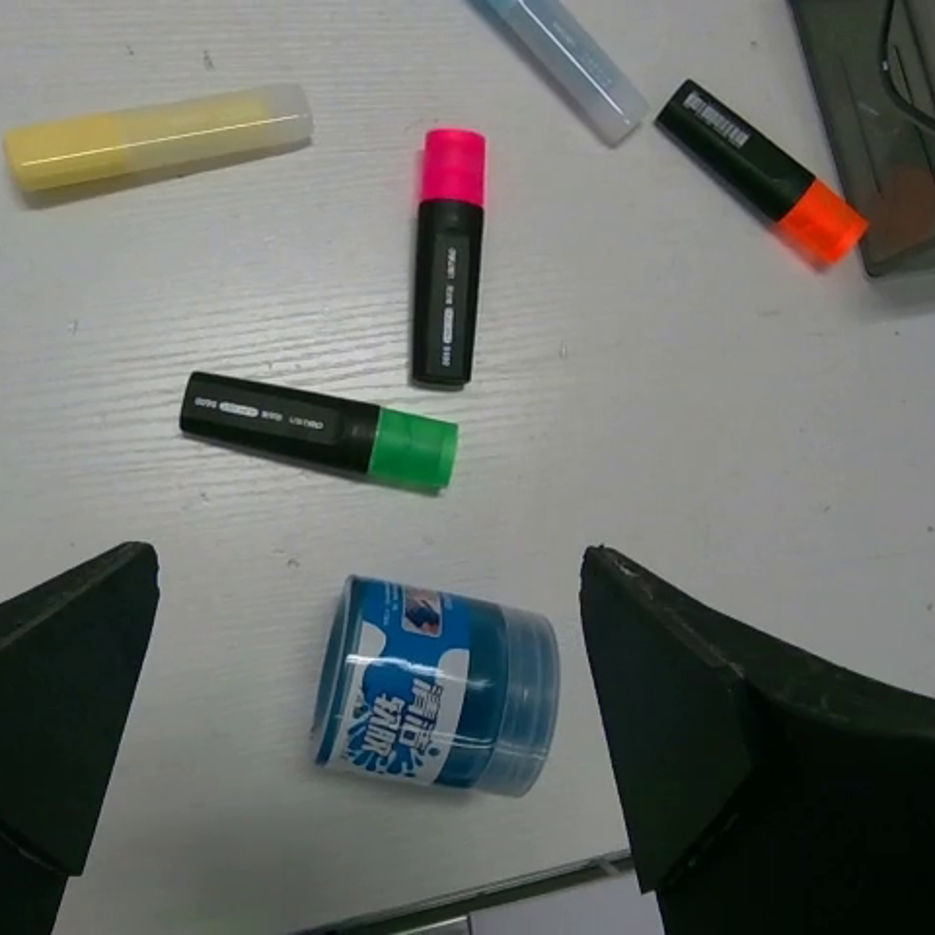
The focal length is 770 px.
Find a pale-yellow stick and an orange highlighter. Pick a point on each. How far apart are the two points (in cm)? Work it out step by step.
Pale-yellow stick: pixel (156, 137), depth ≈ 29.2 cm
Orange highlighter: pixel (758, 174), depth ≈ 33.7 cm
Offset in the image plane ≈ 25.3 cm
Depth offset = 33.7 − 29.2 = 4.5 cm
Distance = √(offset in the image plane² + depth offset²) = √(25.3² + 4.5²) = 25.7 cm
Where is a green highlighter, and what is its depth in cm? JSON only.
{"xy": [324, 427], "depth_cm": 28.7}
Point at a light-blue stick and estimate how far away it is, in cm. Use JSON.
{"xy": [563, 55], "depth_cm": 33.0}
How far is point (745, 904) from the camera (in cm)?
8.1
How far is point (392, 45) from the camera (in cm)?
32.9
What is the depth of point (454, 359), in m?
0.30
